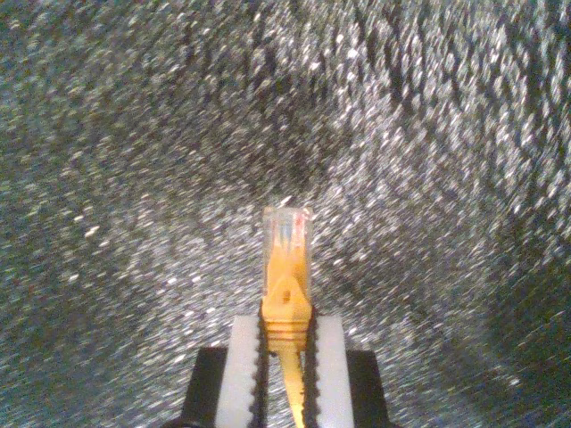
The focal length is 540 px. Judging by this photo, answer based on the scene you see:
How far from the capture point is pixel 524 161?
304mm

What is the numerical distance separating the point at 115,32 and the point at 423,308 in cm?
22.4

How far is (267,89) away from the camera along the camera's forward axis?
0.906ft

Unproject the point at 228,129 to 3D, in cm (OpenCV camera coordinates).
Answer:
(-3.2, -4.2, 27.9)

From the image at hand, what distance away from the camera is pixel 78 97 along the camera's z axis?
0.871ft

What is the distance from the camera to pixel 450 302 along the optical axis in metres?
0.322

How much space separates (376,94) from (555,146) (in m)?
0.107

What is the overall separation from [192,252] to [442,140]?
14.9 cm

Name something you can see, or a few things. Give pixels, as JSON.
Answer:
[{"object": "cable", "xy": [286, 267]}]

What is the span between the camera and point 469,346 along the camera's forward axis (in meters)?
0.330

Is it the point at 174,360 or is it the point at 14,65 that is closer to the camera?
the point at 14,65

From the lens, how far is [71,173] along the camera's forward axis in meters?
0.276

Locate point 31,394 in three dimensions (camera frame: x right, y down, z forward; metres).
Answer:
(-0.146, 0.103, 0.306)

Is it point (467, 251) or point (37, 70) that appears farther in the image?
point (467, 251)

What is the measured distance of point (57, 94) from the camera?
264 mm

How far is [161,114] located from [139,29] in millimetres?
41

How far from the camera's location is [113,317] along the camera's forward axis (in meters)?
0.300
